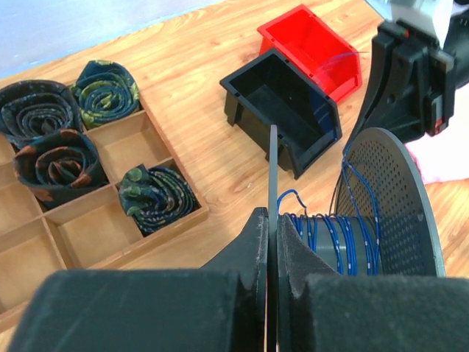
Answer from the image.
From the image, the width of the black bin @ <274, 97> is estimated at 0.13 meters.
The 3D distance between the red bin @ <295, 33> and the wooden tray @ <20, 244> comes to 0.55 meters.
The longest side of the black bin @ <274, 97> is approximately 0.18 meters.
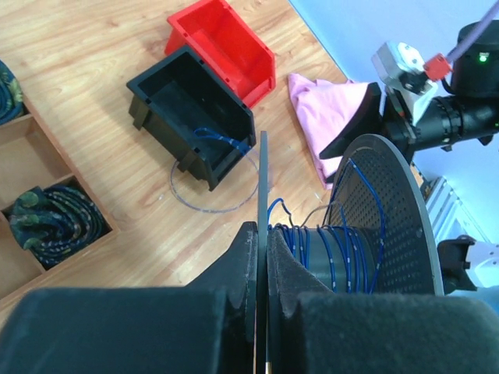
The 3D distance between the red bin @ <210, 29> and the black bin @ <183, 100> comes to 0.16 meters.
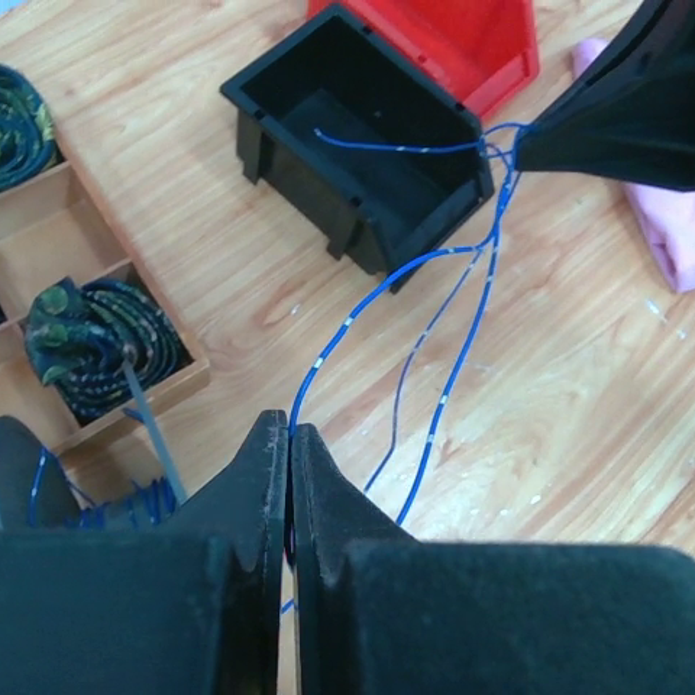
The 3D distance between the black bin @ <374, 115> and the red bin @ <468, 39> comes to 0.12 meters.
